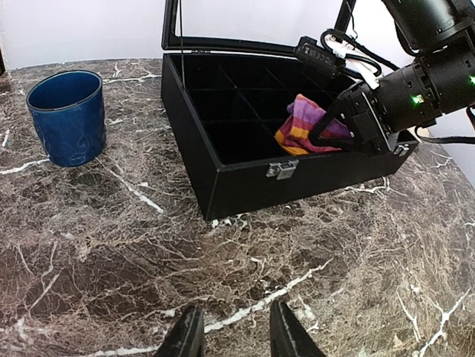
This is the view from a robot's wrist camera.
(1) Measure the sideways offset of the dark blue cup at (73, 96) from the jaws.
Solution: I'd say 20.1 centimeters left.
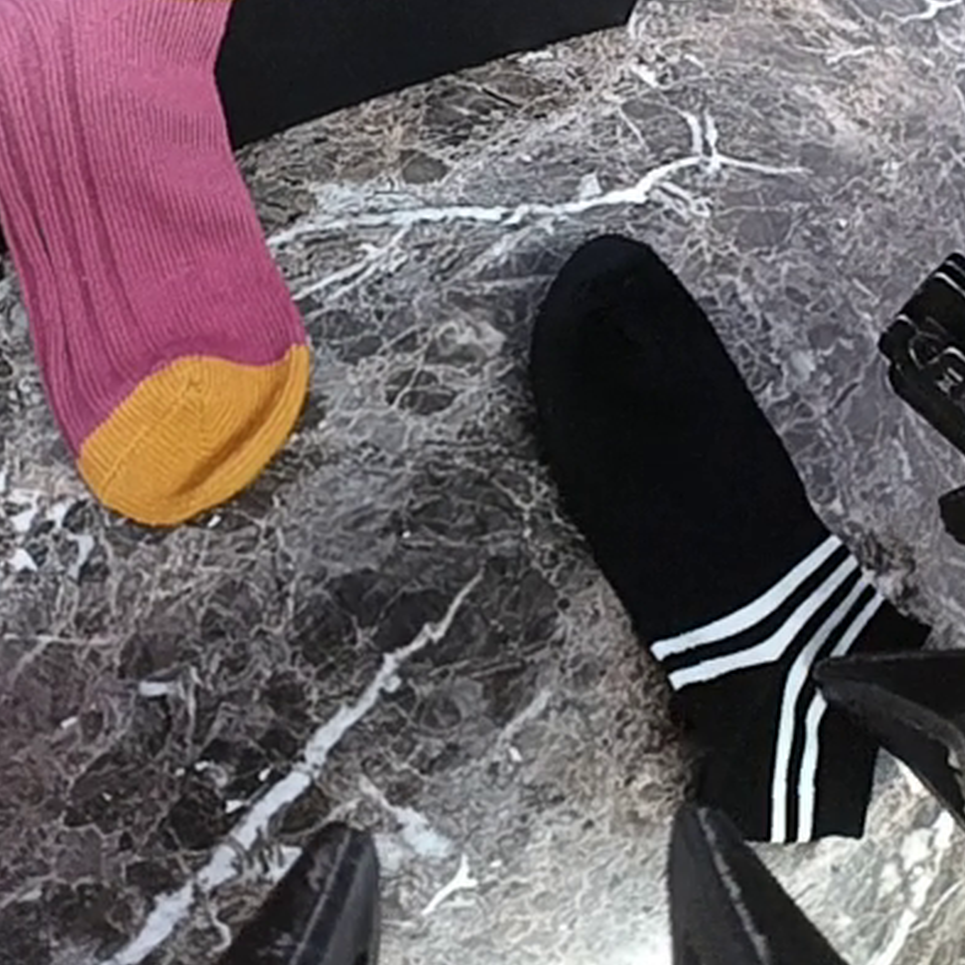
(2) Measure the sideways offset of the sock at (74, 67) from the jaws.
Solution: I'd say 10.8 centimeters left.
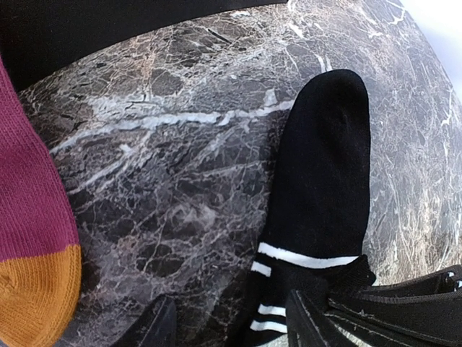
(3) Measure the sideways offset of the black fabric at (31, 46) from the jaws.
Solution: I'd say 8.8 centimeters left.
